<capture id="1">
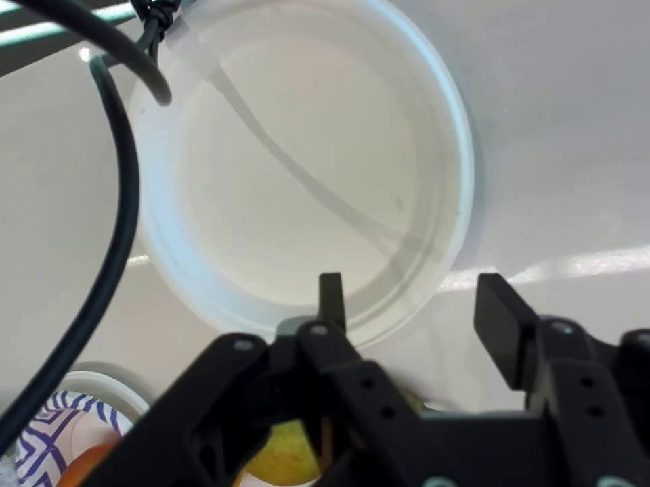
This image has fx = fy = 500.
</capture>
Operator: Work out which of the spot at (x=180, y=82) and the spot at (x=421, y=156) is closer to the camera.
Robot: The spot at (x=421, y=156) is the nearer one.
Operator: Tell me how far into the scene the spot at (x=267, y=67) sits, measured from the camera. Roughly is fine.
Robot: Roughly 30 cm from the viewpoint.
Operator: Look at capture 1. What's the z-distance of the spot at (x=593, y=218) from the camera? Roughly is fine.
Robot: The depth is 26 cm.
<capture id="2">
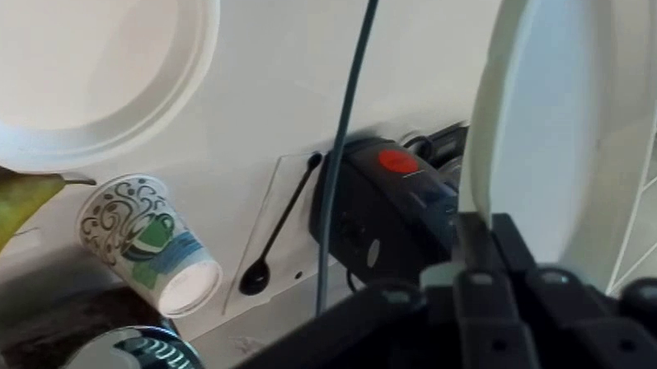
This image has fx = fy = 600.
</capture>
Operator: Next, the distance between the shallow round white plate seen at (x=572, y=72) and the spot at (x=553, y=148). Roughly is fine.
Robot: approx 3 cm
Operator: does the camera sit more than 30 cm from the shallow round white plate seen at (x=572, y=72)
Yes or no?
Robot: No.
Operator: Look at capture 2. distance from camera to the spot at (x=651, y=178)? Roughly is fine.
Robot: I'd estimate 140 cm.
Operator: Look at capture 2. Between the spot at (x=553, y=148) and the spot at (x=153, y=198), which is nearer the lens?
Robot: The spot at (x=553, y=148) is in front.
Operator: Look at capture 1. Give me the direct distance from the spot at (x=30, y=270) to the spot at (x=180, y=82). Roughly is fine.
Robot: Roughly 22 cm.
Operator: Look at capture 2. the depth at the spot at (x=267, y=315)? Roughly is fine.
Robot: Looks like 83 cm.
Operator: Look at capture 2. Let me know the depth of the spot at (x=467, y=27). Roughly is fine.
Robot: It's roughly 80 cm from the lens.
